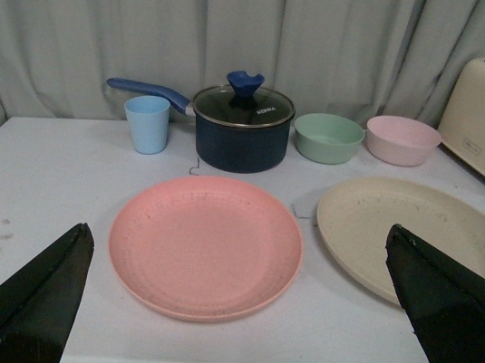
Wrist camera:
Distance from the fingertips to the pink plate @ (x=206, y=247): 351 mm.
